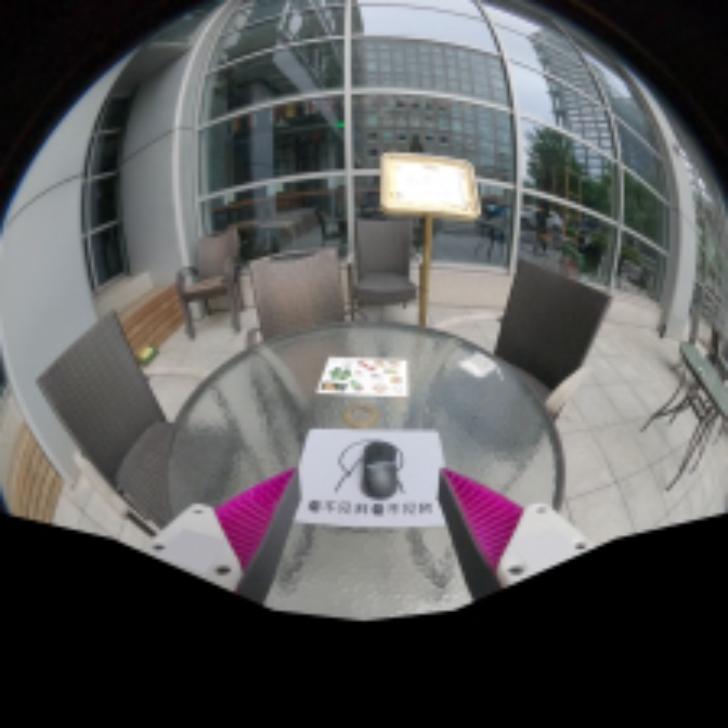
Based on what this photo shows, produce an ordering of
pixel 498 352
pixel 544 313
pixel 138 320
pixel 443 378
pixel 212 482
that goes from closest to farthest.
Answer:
pixel 212 482 → pixel 443 378 → pixel 544 313 → pixel 498 352 → pixel 138 320

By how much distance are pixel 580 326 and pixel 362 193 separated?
2.426m

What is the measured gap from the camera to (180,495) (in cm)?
42.6

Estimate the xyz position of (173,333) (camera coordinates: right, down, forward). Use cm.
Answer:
(-227.8, -35.7, 282.7)

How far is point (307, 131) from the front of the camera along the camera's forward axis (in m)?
2.231

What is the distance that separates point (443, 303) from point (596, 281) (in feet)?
7.562

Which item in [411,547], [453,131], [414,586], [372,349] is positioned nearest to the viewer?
[414,586]

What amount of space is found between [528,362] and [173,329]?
351.2 cm

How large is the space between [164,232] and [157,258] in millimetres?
362

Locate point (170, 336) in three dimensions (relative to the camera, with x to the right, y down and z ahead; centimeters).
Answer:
(-228.1, -31.4, 276.5)

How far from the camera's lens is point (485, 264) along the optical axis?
9.549 ft

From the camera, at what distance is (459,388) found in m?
0.676

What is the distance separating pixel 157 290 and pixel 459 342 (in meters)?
3.383

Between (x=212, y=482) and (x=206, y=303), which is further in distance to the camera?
(x=206, y=303)

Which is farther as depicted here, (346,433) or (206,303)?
(206,303)

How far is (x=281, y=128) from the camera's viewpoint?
86.82 inches

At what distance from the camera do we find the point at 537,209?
7.912 ft

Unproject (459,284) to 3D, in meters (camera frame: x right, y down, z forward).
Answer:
(1.036, -0.857, 2.900)

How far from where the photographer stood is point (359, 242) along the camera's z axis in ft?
8.179

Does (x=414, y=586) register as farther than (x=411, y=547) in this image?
No

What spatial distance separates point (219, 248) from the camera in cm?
264.5

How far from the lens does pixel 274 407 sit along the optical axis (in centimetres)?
64.0

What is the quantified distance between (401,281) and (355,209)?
3.154ft
